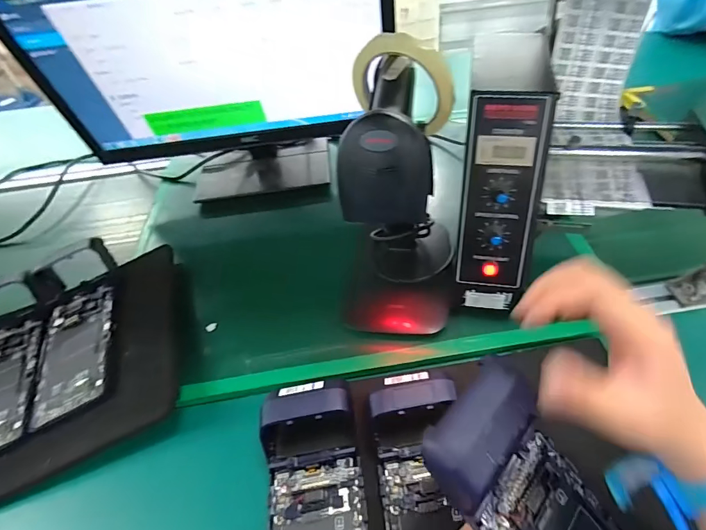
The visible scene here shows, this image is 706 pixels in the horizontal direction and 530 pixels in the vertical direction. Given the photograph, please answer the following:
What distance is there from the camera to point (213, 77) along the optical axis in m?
0.529

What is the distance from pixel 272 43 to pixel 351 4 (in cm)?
10.7

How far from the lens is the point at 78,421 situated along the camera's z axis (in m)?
0.399

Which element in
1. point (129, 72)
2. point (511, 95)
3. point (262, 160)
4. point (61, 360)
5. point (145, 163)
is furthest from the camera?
point (145, 163)

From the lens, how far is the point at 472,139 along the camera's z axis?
0.336 meters

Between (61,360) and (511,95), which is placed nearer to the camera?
(511,95)

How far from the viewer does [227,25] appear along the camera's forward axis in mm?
476

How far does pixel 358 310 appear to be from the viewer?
1.547ft

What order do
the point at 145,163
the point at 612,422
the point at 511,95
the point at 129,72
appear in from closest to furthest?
the point at 612,422
the point at 511,95
the point at 129,72
the point at 145,163

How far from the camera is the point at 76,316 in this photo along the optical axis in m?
0.481

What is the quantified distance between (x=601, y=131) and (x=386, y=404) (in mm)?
334

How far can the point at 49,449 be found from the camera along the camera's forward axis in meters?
0.391

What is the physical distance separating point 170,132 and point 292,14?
0.783ft

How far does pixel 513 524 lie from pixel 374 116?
28.1cm

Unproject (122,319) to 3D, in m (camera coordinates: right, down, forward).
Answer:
(-0.253, 0.061, 0.468)

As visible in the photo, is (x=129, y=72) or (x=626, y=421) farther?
(x=129, y=72)

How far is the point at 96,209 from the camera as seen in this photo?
2.419 feet

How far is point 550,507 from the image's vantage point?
24.9cm

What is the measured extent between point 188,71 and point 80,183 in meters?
0.343

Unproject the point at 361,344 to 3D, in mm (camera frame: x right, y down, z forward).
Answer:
(13, 91, 452)

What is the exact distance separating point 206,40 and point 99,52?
122 millimetres

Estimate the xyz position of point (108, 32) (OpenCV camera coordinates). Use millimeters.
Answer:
(-271, -261, 475)

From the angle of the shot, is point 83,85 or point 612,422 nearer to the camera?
point 612,422
